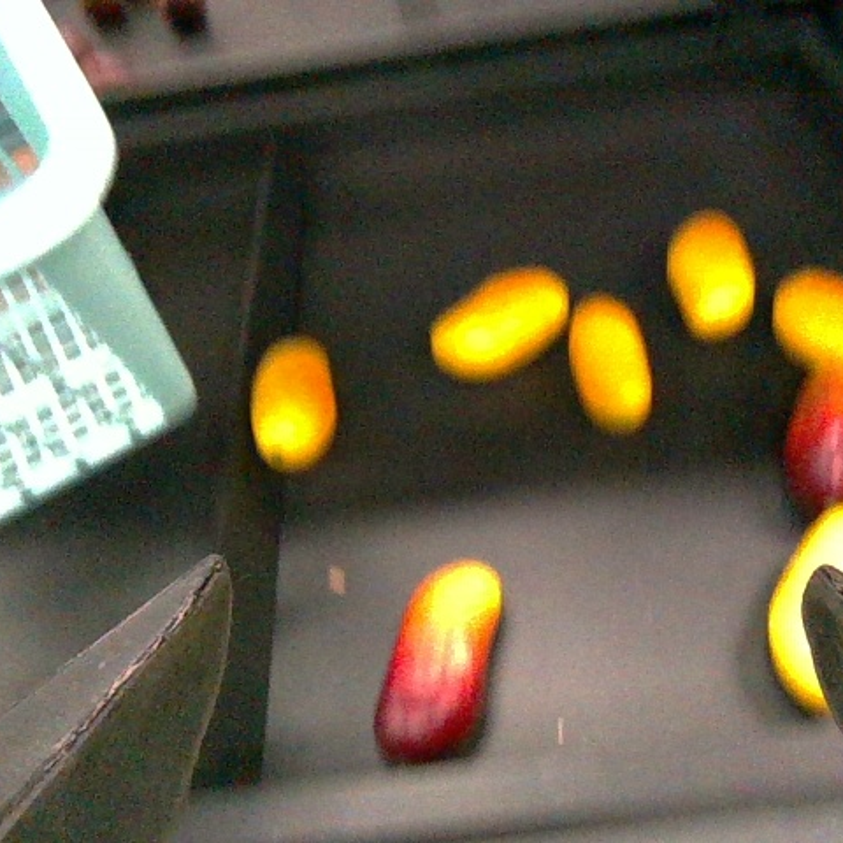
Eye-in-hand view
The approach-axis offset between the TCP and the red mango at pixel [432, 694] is 19.2 cm.
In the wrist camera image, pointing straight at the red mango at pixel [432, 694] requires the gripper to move down.
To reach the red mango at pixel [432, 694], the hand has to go left.
